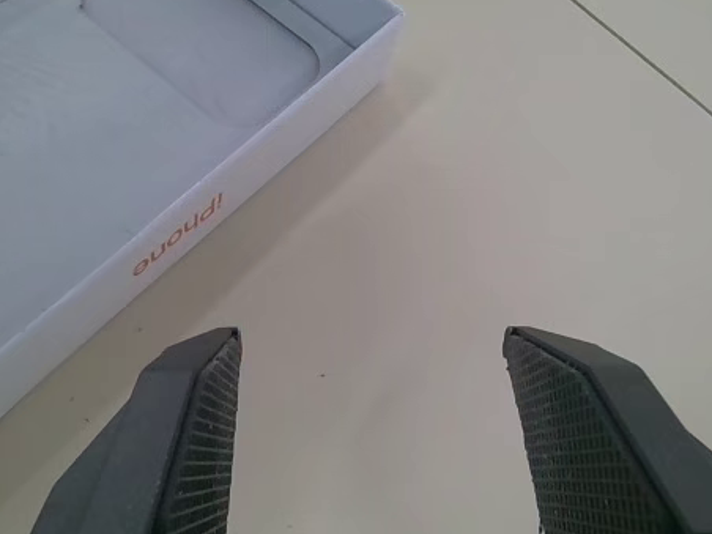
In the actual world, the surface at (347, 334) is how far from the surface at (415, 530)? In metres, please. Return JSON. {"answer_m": 0.057}
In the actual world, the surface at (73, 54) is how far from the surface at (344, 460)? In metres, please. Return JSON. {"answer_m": 0.160}
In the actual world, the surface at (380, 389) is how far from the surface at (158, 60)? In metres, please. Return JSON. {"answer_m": 0.135}
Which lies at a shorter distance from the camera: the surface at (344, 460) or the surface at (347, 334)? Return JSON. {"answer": "surface at (344, 460)"}
